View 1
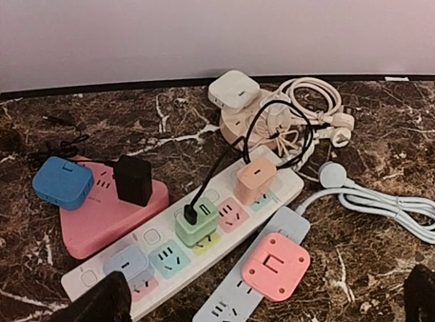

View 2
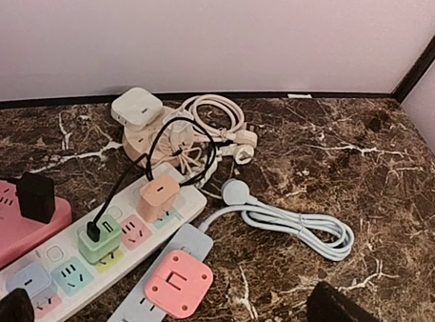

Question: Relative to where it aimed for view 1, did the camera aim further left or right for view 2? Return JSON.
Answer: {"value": "right"}

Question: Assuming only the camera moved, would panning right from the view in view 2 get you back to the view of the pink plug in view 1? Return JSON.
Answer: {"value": "no"}

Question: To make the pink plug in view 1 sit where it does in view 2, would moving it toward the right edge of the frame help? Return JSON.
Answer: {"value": "no"}

